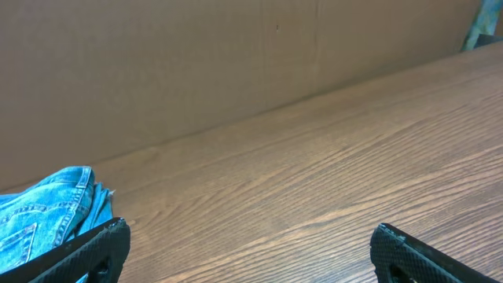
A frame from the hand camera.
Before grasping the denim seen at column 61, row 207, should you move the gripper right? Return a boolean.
false
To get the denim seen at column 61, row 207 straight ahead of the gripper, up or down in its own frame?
In the gripper's frame, the vertical direction toward the denim seen at column 61, row 207 is down.
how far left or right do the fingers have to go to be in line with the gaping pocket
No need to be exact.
Lining my fingers up with the gaping pocket takes a sideways move of 0.29 m left.
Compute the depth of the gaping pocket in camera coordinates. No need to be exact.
The depth at the gaping pocket is 0.31 m.
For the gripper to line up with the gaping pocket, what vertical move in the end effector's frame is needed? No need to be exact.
The gripper-frame vertical offset from the gripper line to the gaping pocket comes out to 0.18 m down.
